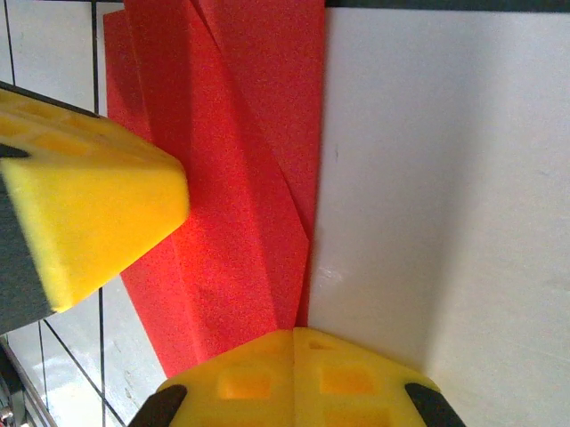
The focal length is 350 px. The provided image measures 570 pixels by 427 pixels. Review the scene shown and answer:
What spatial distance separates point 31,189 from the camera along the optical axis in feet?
0.211

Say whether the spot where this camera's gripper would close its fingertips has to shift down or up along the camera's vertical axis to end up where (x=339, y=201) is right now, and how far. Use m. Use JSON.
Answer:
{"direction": "up", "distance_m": 0.038}

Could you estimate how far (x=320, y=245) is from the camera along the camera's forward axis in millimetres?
83

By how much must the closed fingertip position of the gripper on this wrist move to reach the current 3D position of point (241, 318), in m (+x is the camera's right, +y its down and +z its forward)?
(-0.015, -0.005, 0.010)

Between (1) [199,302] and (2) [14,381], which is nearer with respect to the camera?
(1) [199,302]

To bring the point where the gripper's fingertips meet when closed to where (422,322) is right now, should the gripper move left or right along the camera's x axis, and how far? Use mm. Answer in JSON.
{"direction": "right", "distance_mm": 26}

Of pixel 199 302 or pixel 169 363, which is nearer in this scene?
pixel 199 302

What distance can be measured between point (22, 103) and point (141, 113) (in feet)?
0.119

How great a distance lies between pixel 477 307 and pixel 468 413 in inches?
0.88

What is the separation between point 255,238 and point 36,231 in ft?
0.158

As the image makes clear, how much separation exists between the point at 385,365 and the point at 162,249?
8.8 centimetres

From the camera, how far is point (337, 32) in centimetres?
7.1

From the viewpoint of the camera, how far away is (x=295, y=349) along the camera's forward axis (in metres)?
0.077

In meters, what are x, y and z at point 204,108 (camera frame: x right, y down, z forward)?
(-0.022, -0.030, 0.097)

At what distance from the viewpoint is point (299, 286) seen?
87mm

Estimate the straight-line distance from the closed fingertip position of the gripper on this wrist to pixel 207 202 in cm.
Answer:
4.7

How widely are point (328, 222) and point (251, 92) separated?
3.7 centimetres

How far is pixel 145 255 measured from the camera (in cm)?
13.5

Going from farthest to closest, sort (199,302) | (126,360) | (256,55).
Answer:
(126,360) → (199,302) → (256,55)

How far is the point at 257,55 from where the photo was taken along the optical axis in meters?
0.083

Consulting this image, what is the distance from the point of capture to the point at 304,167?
0.081 m

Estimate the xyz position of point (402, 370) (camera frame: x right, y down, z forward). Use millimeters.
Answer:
(22, 29, 66)

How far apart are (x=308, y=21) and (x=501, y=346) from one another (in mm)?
73

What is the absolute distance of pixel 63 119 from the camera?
3.70 inches

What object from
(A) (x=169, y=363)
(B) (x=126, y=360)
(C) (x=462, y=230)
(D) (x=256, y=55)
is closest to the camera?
(C) (x=462, y=230)

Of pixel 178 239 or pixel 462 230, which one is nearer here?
pixel 462 230

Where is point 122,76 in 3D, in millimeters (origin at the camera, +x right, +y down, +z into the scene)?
(-58, -50, 125)
